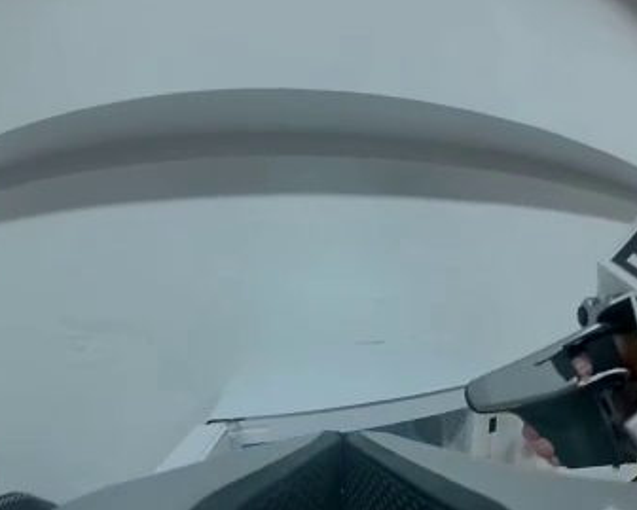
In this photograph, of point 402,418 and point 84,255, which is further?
point 84,255

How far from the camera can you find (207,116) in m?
0.585

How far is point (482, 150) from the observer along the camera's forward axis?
744 millimetres

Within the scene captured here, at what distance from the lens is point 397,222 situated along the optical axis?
67.8 centimetres

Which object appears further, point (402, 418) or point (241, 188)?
point (241, 188)

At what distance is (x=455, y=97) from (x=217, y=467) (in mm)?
720

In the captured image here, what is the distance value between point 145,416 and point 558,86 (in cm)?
138.1

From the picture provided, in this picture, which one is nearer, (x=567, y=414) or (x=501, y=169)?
(x=567, y=414)

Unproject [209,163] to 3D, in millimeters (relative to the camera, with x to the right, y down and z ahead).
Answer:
(-254, -216, 653)

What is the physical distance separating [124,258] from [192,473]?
673mm

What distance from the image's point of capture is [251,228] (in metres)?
0.638

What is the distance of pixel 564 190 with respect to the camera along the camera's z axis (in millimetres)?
773

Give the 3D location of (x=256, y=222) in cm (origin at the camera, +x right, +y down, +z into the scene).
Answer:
(-13.8, -7.3, 64.1)

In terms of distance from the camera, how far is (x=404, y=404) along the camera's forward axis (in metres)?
0.281

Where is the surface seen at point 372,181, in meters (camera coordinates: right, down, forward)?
(0.129, -0.182, 0.688)

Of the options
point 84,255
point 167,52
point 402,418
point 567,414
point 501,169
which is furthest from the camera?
point 501,169

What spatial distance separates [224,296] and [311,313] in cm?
19.5

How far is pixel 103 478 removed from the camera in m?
0.500

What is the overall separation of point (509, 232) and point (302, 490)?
0.853 metres

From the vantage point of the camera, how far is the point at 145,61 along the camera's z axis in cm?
49.5

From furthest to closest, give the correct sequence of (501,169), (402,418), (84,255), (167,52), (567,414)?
(501,169) → (84,255) → (167,52) → (402,418) → (567,414)

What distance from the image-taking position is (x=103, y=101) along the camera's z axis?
47.6 centimetres

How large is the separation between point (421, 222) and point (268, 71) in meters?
0.477
